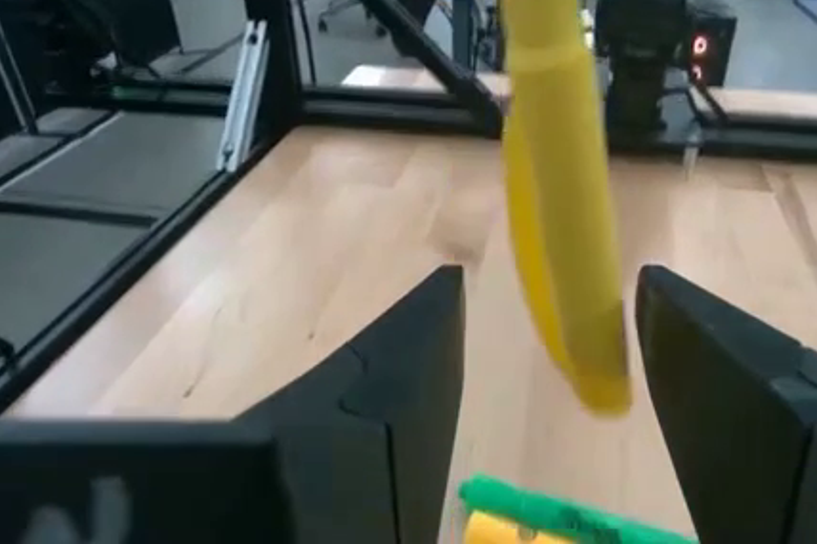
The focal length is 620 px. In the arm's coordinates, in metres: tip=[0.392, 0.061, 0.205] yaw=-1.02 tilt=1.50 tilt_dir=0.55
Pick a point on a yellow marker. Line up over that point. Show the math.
Yellow marker: pixel (556, 144)
Spot straight below the gripper: (543, 308)
Offset right in the image ≈ -0.001 m
Offset up in the image ≈ -0.009 m, ignoring height (the point only appears above the landing spot because of the viewpoint)
Image right, in the arm's axes = (cos(yaw), sin(yaw)) = (cos(-1.02), sin(-1.02)) = (0.523, -0.852)
Image up, in the arm's axes = (-sin(yaw), cos(yaw)) = (0.852, 0.523)
Move = offset right × image right + offset up × image up = -0.001 × (0.523, -0.852) + (-0.009) × (0.852, 0.523) = (-0.008, -0.004) m
New position = tip + move = (0.392, 0.061) + (-0.008, -0.004) = (0.384, 0.057) m
Distance to move = √((-0.008)² + (-0.004)²) = 0.009 m
Lined up already (within 0.02 m)? 0.009 < 0.02, so yes
